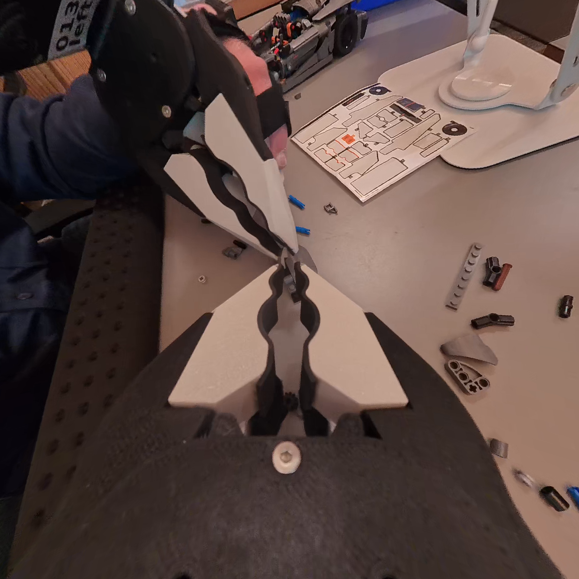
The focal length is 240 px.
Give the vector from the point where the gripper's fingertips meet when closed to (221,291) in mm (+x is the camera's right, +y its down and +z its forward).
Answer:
(-69, 17, 92)

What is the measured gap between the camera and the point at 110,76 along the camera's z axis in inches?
5.52

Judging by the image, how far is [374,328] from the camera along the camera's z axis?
0.09 metres

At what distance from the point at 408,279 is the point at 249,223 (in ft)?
0.46

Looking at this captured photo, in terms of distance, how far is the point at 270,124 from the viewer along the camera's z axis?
0.16 m

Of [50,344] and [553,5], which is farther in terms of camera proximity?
[553,5]

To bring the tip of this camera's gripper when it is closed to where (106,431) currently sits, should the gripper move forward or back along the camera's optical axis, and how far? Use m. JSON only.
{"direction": "back", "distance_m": 0.095}

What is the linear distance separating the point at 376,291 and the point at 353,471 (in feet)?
0.57

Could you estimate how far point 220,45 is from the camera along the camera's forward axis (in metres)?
0.12

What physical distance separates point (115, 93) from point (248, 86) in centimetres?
8.2

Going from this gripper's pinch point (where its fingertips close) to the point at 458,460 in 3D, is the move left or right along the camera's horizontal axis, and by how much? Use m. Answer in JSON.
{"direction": "right", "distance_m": 0.036}

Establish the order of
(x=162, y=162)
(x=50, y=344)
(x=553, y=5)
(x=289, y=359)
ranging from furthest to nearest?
1. (x=553, y=5)
2. (x=50, y=344)
3. (x=289, y=359)
4. (x=162, y=162)

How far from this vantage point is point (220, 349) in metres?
0.08

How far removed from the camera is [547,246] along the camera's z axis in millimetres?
192

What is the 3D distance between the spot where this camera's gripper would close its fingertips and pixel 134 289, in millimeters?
182

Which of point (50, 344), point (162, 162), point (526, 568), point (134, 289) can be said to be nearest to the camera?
point (526, 568)

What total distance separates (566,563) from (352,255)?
216 mm

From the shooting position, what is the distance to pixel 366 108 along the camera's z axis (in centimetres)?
31.2

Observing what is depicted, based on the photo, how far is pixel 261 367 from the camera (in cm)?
7.3

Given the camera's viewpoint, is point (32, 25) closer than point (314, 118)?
Yes

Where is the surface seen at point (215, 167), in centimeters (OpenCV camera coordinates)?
(-5.0, -8.4, 16.6)

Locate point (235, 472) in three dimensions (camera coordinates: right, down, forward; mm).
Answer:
(-10, 36, 47)

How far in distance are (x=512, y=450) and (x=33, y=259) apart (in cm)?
51.2

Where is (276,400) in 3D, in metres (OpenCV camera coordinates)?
(-0.010, 0.085, 0.185)

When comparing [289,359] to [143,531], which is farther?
[289,359]

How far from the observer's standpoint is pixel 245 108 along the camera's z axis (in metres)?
0.13

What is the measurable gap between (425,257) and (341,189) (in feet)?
0.39
